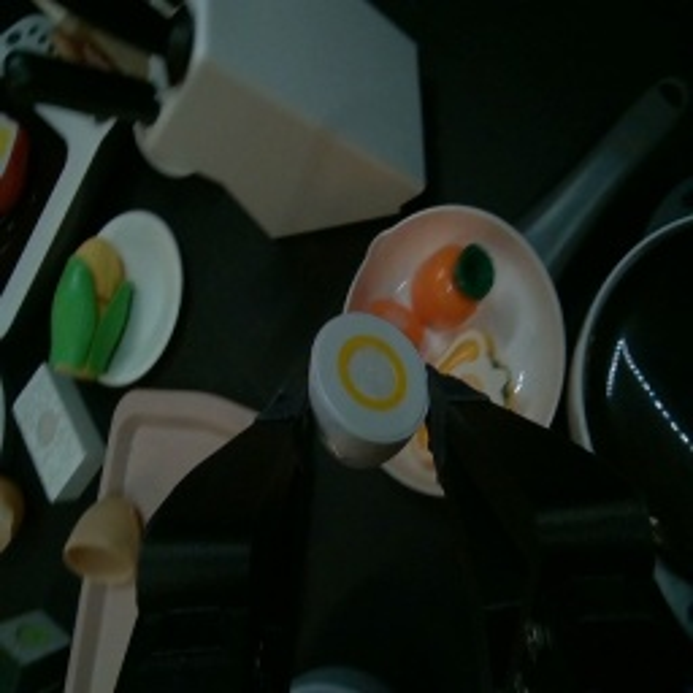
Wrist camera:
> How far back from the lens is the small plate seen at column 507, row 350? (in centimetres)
24.1 centimetres
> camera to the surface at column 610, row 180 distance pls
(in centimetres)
23.3 centimetres
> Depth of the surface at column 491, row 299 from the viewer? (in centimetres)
24.7 centimetres
